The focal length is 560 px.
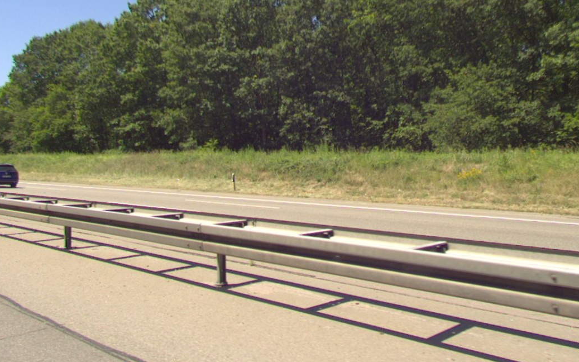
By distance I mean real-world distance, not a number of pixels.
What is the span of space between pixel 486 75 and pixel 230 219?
2600 cm

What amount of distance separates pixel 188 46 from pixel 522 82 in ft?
117

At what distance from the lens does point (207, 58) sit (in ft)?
181

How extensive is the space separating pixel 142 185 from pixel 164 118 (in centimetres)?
1845

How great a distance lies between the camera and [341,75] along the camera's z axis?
173 ft

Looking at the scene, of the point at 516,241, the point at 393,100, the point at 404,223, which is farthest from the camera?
the point at 393,100

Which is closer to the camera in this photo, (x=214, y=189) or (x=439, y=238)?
(x=439, y=238)

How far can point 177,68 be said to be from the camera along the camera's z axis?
190 ft

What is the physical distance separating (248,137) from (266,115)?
12874mm

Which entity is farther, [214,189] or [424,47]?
[424,47]

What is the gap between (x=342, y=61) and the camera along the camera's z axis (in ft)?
173

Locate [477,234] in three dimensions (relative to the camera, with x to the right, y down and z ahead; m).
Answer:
(4.61, 1.27, 13.51)

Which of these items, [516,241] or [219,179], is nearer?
[516,241]

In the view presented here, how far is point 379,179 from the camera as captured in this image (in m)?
30.9

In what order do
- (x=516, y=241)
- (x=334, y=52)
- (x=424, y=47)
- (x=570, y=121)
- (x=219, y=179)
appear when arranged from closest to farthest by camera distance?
(x=516, y=241) → (x=570, y=121) → (x=219, y=179) → (x=424, y=47) → (x=334, y=52)

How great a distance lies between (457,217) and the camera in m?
20.0

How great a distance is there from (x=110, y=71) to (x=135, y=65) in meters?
5.29

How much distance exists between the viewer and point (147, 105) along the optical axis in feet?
239

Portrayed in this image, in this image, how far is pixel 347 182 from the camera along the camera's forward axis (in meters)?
31.5

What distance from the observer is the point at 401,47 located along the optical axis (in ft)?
150

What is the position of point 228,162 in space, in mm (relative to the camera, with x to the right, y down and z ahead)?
(-4530, -1328, 41690)

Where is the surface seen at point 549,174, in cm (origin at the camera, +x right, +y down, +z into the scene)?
(1188, -27, 2497)

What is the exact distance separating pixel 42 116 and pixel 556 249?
79.7m
